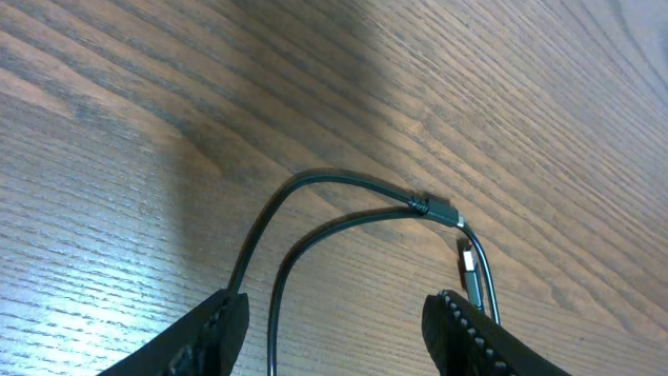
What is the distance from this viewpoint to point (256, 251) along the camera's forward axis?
165mm

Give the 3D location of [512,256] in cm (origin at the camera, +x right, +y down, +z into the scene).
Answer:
(12.1, 4.6, 22.9)

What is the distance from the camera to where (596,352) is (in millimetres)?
267

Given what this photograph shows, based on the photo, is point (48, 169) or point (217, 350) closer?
point (217, 350)

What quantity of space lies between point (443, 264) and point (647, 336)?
238 mm

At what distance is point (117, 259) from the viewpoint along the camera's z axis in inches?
5.64

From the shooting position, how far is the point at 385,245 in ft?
0.63

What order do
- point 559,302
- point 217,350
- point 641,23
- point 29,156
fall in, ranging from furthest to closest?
point 641,23, point 559,302, point 29,156, point 217,350

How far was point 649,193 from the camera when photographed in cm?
29.0

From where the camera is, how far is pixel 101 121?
14.0cm

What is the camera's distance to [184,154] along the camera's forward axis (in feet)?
0.50

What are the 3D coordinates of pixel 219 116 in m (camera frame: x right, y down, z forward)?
(-0.053, -0.033, 0.157)

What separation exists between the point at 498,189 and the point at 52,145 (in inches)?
9.33

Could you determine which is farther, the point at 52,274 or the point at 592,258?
the point at 592,258

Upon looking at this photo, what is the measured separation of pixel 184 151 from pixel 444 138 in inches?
5.67

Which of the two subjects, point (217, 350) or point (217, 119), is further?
point (217, 119)

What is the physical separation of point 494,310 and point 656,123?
0.23 metres

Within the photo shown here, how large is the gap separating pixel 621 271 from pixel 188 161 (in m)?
0.34

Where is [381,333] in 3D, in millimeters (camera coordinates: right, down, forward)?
(27, 82, 192)

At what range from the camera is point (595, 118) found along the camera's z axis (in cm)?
26.0

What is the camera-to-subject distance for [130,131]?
0.473ft

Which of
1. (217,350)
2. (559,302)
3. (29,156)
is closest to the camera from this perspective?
(217,350)

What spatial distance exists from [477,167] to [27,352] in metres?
0.24
